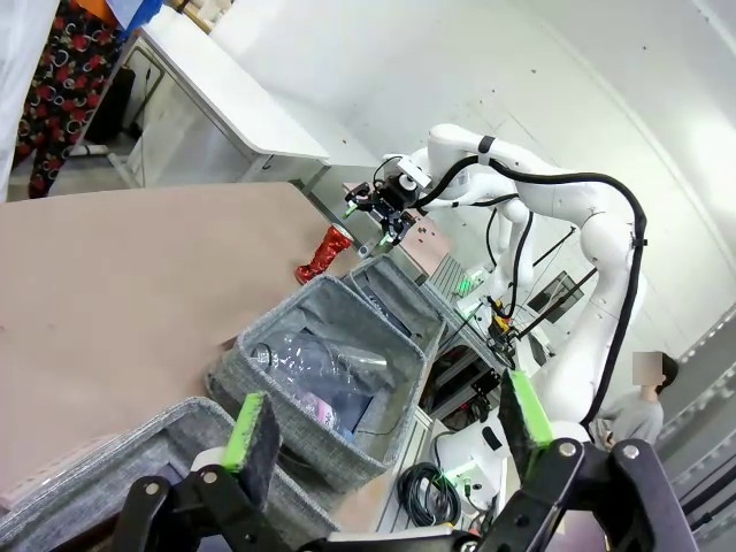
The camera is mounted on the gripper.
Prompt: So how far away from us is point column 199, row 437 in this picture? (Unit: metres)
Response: 0.350 metres from the camera.

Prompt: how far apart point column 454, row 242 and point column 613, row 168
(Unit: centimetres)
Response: 144.8 centimetres

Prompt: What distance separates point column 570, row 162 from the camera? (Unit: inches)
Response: About 115.5 inches from the camera.

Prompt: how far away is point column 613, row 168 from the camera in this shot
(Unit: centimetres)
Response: 283.4 centimetres.

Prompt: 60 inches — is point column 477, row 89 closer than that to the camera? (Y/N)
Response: N

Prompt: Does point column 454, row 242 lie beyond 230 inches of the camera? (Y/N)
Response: N

